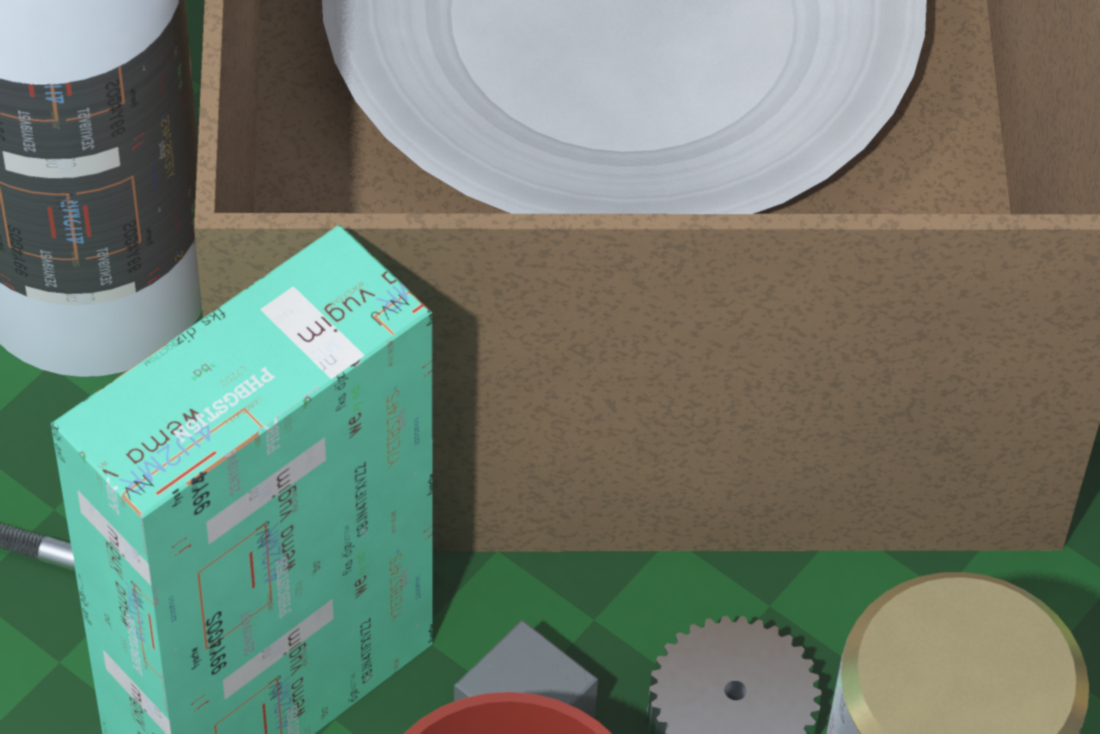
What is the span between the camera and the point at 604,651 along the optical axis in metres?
1.077

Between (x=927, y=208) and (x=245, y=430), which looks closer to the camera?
(x=245, y=430)

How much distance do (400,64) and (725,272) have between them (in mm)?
243

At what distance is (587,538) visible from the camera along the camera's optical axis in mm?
1090

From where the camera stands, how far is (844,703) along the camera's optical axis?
937 mm

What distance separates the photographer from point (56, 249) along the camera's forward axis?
1.070 meters

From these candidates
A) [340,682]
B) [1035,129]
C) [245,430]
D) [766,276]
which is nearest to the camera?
[245,430]

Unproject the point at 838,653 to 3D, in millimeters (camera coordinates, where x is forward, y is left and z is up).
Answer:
(1079, -88, -87)

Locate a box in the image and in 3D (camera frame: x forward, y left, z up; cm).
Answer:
(259, 505), at (93.2, 7.7, -3.7)

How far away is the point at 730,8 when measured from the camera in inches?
47.63

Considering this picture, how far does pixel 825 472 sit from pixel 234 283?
198 millimetres

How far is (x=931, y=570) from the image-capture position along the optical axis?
1096 millimetres

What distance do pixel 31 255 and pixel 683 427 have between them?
8.14 inches

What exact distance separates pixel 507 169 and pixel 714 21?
10.1 centimetres

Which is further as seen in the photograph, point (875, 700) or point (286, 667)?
point (286, 667)

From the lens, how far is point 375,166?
3.849ft

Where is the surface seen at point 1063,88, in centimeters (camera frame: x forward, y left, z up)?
(107.1, -15.5, 8.4)

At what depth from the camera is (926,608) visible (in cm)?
94.7
